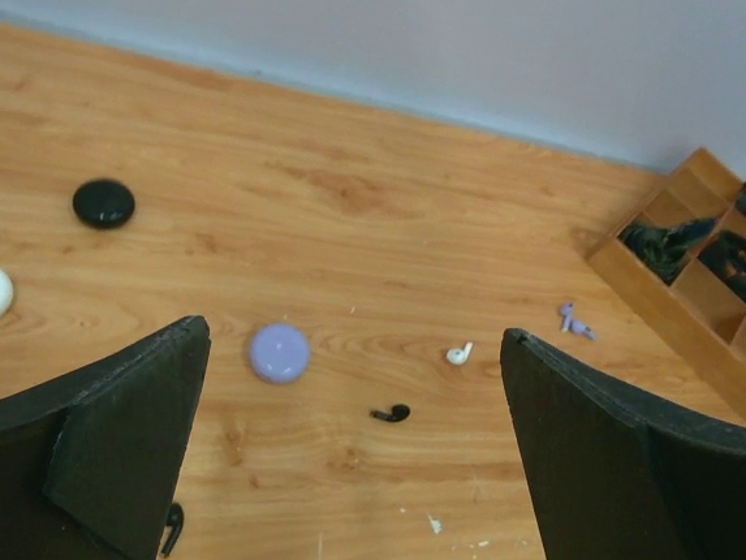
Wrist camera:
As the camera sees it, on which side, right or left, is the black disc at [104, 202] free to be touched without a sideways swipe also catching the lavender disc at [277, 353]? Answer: left
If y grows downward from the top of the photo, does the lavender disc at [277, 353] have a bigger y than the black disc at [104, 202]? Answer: yes
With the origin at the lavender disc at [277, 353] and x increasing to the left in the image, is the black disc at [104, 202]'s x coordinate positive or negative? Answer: positive
